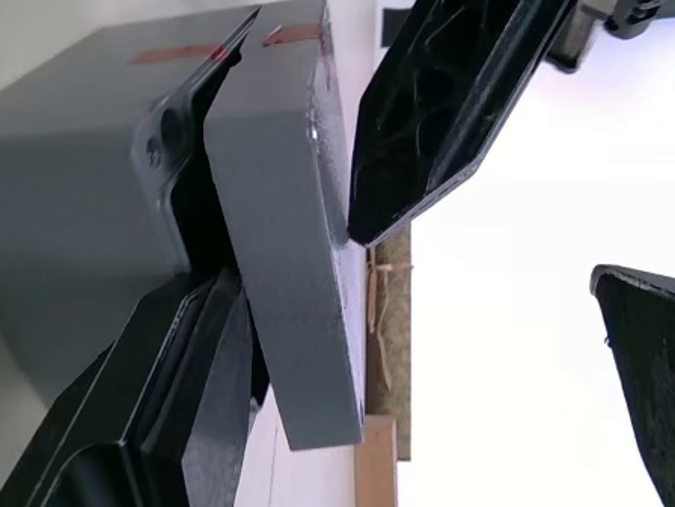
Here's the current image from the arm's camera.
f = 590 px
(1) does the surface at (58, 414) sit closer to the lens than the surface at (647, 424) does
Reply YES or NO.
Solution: YES
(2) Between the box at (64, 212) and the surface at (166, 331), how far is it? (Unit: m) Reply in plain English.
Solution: The distance of the surface at (166, 331) from the box at (64, 212) is about 0.029 m.
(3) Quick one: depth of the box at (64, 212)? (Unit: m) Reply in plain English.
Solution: Along the camera's viewing axis, the box at (64, 212) is 0.087 m out.
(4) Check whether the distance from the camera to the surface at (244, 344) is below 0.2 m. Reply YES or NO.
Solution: YES
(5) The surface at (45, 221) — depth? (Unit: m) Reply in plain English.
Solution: The surface at (45, 221) sits 0.088 m from the camera.
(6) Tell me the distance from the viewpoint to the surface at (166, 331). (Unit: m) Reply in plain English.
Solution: The camera is separated from the surface at (166, 331) by 0.072 m.
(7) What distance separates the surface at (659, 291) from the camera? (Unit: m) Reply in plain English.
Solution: The camera's distance to the surface at (659, 291) comes out to 0.083 m.
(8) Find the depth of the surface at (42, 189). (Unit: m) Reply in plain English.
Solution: The surface at (42, 189) sits 0.085 m from the camera.
